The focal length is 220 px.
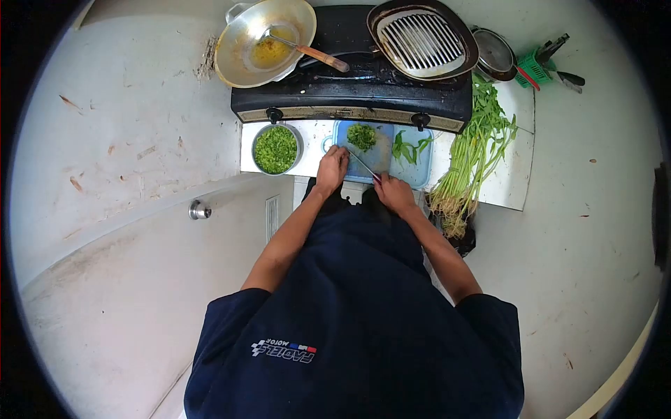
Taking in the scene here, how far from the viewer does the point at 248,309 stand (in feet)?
0.881

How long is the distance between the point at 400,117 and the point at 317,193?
31.6 cm

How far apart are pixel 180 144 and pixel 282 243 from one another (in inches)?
15.09

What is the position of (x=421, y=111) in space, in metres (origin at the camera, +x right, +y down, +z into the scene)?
(0.214, -0.282, 0.494)

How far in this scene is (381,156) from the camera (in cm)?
61.6

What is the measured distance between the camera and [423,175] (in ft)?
2.089

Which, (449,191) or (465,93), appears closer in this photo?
(465,93)

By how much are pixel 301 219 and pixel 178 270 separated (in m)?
0.566

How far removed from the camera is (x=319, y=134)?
25.92 inches

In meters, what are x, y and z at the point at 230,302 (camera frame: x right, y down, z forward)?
(-0.172, 0.134, 0.286)

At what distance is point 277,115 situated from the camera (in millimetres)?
568

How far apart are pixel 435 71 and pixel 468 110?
0.144 m

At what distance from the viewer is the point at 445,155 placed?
616 millimetres

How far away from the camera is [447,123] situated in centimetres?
51.0

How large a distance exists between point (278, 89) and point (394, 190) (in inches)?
16.85

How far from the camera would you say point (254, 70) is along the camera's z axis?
443 millimetres

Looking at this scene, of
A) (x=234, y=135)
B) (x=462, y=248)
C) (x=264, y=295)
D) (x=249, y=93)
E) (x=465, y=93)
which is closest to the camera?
(x=264, y=295)

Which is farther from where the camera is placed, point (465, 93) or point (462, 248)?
point (462, 248)

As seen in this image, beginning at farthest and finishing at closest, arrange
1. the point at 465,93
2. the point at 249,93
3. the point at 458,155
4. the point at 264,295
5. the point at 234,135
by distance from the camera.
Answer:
the point at 234,135 > the point at 458,155 > the point at 249,93 > the point at 465,93 > the point at 264,295

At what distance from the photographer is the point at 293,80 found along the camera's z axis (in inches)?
19.39

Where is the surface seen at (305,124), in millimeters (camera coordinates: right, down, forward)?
(-114, -304, 655)

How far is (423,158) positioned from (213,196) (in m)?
0.758
